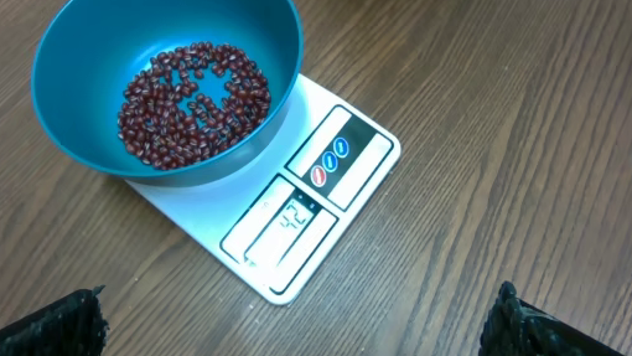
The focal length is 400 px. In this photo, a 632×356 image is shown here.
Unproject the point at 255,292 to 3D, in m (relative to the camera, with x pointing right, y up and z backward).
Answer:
(-0.043, -0.080, -0.284)

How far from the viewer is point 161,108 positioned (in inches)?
11.42

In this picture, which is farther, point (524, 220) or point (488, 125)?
point (488, 125)

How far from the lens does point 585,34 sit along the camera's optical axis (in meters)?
0.362

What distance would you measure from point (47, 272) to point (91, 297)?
25.4cm

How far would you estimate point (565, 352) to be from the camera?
0.072 metres

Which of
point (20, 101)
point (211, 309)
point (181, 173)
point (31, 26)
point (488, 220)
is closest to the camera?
point (181, 173)

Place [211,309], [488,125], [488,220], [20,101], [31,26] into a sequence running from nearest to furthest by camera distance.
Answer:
[211,309], [488,220], [488,125], [20,101], [31,26]

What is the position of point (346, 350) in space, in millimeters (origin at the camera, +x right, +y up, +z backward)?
(20, -114, -269)

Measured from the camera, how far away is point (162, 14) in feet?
0.979

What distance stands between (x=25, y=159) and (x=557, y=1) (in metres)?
0.495

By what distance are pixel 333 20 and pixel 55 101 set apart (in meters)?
0.245

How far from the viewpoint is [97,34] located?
277mm

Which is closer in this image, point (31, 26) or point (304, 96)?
point (304, 96)

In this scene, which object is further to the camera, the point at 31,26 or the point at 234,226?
the point at 31,26

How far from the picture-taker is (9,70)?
364 millimetres

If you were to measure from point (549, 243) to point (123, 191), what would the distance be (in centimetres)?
32.3

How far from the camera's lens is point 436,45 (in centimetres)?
36.1

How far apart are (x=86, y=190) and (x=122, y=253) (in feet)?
0.212

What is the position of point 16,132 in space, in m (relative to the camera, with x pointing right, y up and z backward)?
(-0.262, 0.040, -0.338)

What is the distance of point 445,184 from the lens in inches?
12.26

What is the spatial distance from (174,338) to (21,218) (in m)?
0.160

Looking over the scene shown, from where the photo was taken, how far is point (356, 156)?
30.3cm
